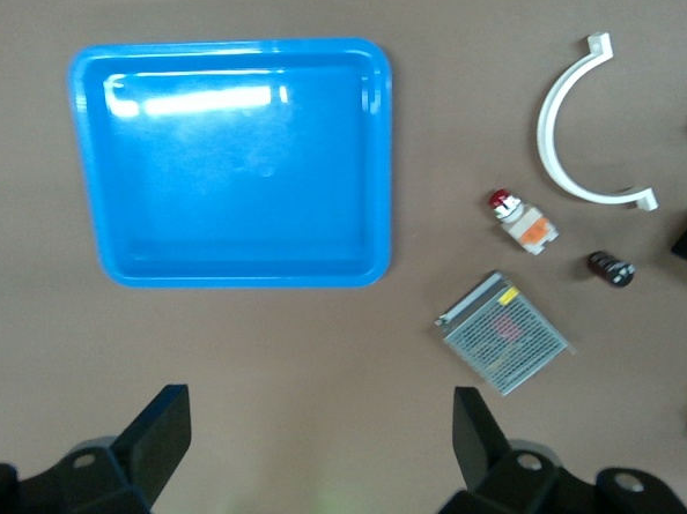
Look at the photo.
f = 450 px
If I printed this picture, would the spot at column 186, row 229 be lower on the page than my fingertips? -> No.
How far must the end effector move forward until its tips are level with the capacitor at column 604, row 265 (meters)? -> That'd be 0.333 m.
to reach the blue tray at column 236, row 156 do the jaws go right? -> no
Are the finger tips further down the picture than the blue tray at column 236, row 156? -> Yes.
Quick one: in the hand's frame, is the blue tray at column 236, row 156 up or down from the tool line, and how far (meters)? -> Shift 0.128 m up.
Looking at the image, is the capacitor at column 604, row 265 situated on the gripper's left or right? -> Should be right.
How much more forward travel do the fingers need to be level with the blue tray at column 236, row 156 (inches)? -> Roughly 13.8 in.
